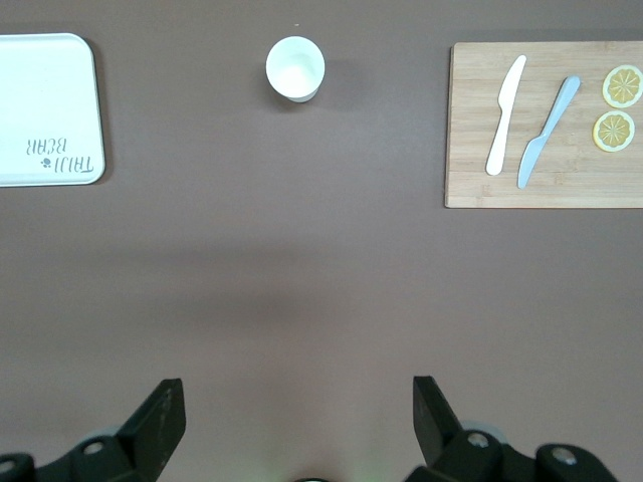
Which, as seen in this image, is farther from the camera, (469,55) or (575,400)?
(575,400)

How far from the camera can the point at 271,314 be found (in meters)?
0.64

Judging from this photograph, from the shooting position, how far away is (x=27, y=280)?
25.07 inches

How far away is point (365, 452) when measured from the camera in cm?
67.1

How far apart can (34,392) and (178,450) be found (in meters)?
0.27

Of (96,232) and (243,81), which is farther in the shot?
(96,232)

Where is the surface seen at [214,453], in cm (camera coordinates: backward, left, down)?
(-67.7, 19.2, 37.0)

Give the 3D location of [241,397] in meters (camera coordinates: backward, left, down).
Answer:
(-0.660, 0.140, 0.263)

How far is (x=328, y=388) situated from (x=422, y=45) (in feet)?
1.84

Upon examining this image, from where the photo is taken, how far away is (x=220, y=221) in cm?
61.6

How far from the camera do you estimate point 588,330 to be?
0.63 m

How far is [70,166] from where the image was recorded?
0.60 meters

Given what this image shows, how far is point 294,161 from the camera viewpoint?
600mm

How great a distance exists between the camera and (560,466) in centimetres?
9.1

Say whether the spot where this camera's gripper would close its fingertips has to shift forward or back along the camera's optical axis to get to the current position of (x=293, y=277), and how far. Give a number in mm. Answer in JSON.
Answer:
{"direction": "forward", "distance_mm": 463}

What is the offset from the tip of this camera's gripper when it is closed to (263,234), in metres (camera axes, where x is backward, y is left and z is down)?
(-0.454, 0.085, -0.073)

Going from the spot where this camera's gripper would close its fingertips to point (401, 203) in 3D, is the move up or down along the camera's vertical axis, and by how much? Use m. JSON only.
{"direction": "up", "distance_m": 0.121}

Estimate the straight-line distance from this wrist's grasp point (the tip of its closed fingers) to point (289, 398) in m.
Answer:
0.54

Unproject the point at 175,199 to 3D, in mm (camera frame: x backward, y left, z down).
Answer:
(-612, 235, -68)

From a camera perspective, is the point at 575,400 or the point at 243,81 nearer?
the point at 243,81

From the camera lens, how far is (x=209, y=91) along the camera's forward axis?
1.929ft

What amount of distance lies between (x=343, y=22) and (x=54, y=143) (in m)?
0.48

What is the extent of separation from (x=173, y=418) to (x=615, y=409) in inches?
30.56

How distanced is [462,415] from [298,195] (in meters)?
0.46

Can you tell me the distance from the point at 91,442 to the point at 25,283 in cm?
68.6
